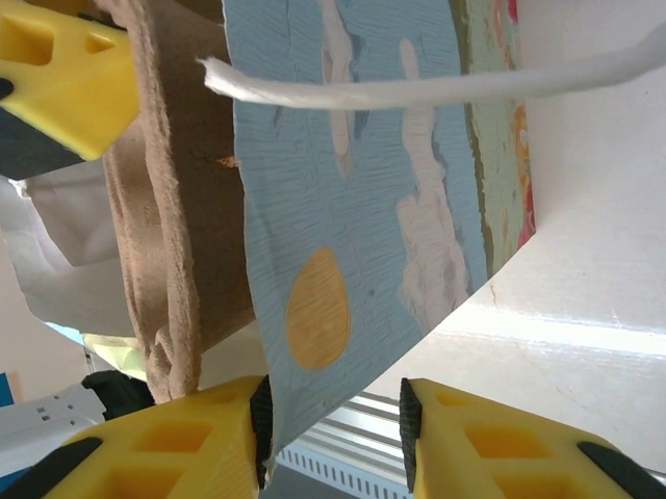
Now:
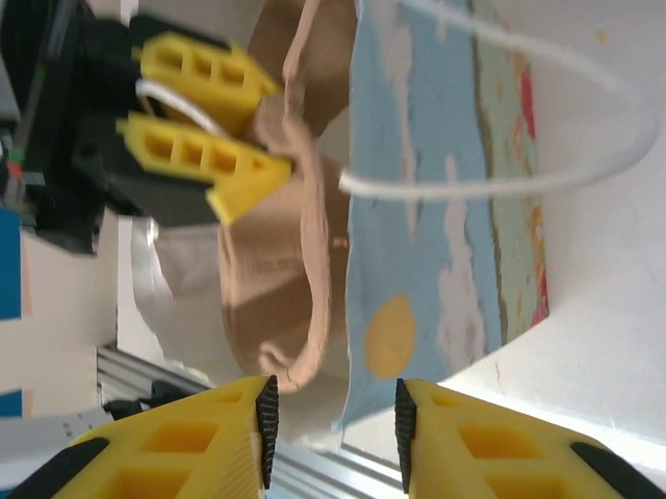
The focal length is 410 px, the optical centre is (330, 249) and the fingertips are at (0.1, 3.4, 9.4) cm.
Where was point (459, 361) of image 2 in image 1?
[439, 310]
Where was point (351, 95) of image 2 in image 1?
out of view
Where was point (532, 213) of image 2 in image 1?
[515, 115]
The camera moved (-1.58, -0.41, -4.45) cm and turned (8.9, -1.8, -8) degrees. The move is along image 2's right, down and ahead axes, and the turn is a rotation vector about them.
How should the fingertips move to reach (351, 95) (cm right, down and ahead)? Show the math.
Same point in image 1: out of view, so can't triangulate
Depth by eye ≈ 12.0 cm
Right of the camera = (x − centre x) × depth ÷ focal length = (351 − 330) × 12.0 ÷ 410 = 0.6 cm
Down from the camera = (y − centre y) × depth ÷ focal length = (95 − 249) × 12.0 ÷ 410 = -4.5 cm
From the fingertips = (right, down, depth) − fingertips = (0.6, -4.5, 12.0) − (0.1, 3.4, 9.4) = (0.5, -7.9, 2.6) cm
If I closed now, would that point be between the fingertips? no
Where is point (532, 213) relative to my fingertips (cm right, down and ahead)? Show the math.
Same point in image 1: (515, 115)
Lens distortion: small
With the camera's turn undone = (515, 115) rotated by (-8.9, 1.8, 8) degrees = (537, 208)
Shift in x = 537 − 532 = 5 px, too small to triangulate
Depth by eye ≈ 30.2 cm
Right of the camera = (x − centre x) × depth ÷ focal length = (532 − 330) × 30.2 ÷ 410 = 14.9 cm
Down from the camera = (y − centre y) × depth ÷ focal length = (213 − 249) × 30.2 ÷ 410 = -2.7 cm
From the fingertips = (right, down, depth) − fingertips = (14.9, -2.7, 30.2) − (0.1, 3.4, 9.4) = (14.8, -6.1, 20.8) cm
If I closed now, would that point be between the fingertips? no
